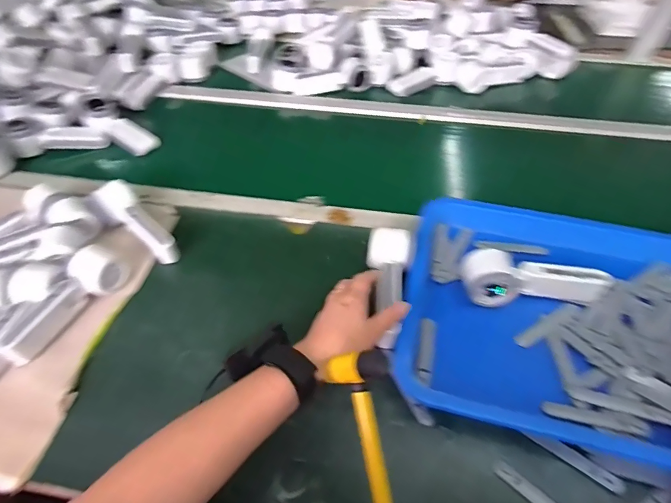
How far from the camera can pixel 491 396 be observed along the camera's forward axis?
476mm

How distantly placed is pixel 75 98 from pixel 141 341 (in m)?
0.567

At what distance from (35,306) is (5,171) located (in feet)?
1.217

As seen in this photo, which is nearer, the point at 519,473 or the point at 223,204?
the point at 519,473

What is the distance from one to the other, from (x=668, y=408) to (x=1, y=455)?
26.83 inches

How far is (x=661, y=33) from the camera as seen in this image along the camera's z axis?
1042 millimetres

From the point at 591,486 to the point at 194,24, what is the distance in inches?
45.35

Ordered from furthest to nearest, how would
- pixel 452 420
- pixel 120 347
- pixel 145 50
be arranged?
pixel 145 50
pixel 120 347
pixel 452 420

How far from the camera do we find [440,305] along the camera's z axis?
53.7 cm

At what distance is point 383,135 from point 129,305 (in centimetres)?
59.6

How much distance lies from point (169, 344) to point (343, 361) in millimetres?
291

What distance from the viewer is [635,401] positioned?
466 mm

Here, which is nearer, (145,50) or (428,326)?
(428,326)

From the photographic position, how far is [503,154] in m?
1.282

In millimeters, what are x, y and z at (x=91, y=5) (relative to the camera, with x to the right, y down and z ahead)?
(-579, -583, 976)

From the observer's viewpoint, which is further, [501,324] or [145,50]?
[145,50]

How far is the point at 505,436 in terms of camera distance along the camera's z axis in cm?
45.4

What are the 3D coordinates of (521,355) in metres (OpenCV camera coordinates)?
(0.217, 0.122, 0.509)

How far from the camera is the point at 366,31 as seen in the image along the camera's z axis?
99.5cm

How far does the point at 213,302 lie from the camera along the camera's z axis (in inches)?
22.92

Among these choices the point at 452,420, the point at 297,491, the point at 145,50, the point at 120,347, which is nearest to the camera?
the point at 297,491

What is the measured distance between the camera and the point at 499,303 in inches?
21.37

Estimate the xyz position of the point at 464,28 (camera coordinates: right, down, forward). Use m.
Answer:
(0.316, -0.551, 1.066)
